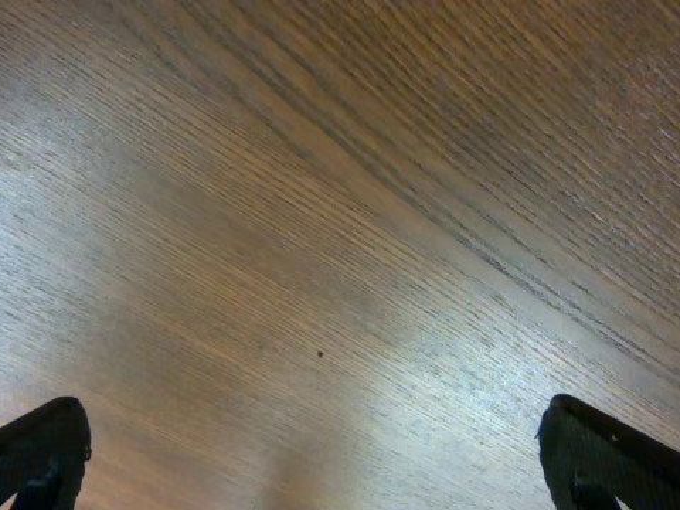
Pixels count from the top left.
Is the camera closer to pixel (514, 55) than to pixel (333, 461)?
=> yes
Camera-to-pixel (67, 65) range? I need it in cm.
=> 14.6 cm
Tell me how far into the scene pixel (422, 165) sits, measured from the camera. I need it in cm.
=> 15.0 cm
